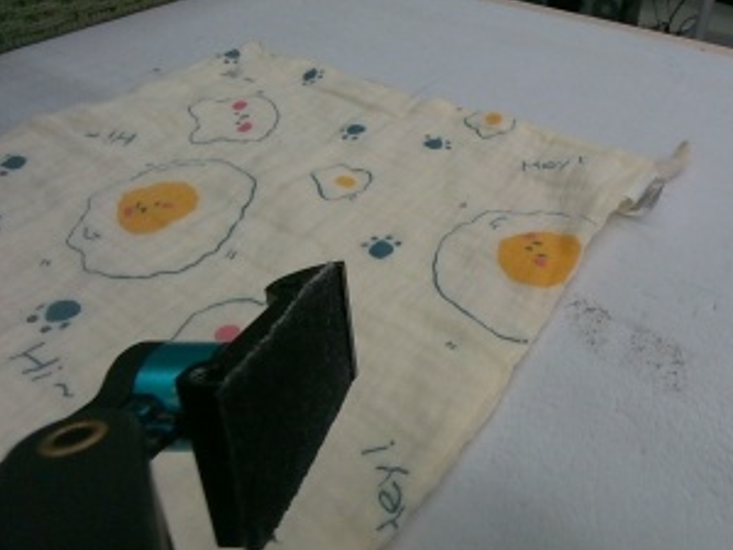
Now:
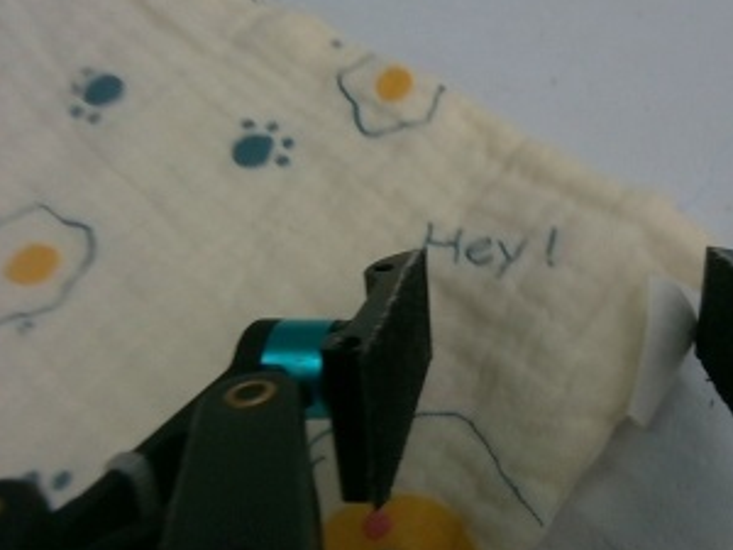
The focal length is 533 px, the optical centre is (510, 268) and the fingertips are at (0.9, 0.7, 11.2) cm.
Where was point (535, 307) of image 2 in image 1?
[579, 177]
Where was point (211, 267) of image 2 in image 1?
[429, 179]
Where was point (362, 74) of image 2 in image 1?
[477, 117]
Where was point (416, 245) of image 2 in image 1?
[519, 167]
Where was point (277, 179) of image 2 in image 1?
[447, 152]
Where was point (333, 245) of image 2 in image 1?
[481, 169]
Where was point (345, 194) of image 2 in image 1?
[481, 154]
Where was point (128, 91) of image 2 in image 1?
[367, 129]
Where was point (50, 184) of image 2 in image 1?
[342, 158]
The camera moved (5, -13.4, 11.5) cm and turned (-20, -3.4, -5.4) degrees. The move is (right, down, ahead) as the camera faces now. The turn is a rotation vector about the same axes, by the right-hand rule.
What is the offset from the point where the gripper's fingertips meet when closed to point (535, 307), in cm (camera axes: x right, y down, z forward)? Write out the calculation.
In image 1: (579, 177)
Lens distortion: small
With the camera's turn undone = (579, 177) rotated by (20, 3.4, 5.4) degrees = (642, -28)
Shift in y = -28 - 307 = -335 px
Pixels from centre = -28 - 268 = -296 px
Depth = (focal length * move down - pixels from centre * move ahead) / shift = (533 * (-13.4) - (-296) * 11.5) / (-335) = (-7142.2 - (-3404)) / (-335) = -3738.2 / (-335) = 11.2 cm
Right of the camera = (x - centre x) * depth / focal length = (535 - 510) * 11.2 / 533 = 0.5 cm
Down from the camera = (y - centre y) * depth / focal length = (307 - 268) * 11.2 / 533 = 0.8 cm
Offset = (right, down, depth) - fingertips = (0.5, 0.8, 11.2) - (0.9, 0.7, 11.2) = (-0.4, 0.1, 0.0) cm
Between the fingers? yes
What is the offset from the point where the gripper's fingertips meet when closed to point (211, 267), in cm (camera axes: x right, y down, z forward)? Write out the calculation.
In image 1: (429, 179)
Lens distortion: small
With the camera's turn undone = (429, 179) rotated by (20, 3.4, 5.4) degrees = (472, -39)
Shift in y = -39 - 267 = -306 px
Pixels from centre = -39 - 268 = -307 px
Depth = (focal length * move down - pixels from centre * move ahead) / shift = (533 * (-13.4) - (-307) * 11.5) / (-306) = (-7142.2 - (-3530.5)) / (-306) = -3611.7 / (-306) = 11.8 cm
Right of the camera = (x - centre x) * depth / focal length = (211 - 510) * 11.8 / 533 = -6.6 cm
Down from the camera = (y - centre y) * depth / focal length = (267 - 268) * 11.8 / 533 = 0.0 cm
Offset = (right, down, depth) - fingertips = (-6.6, 0.0, 11.8) - (0.9, 0.7, 11.2) = (-7.5, -0.7, 0.6) cm
Between the fingers? no
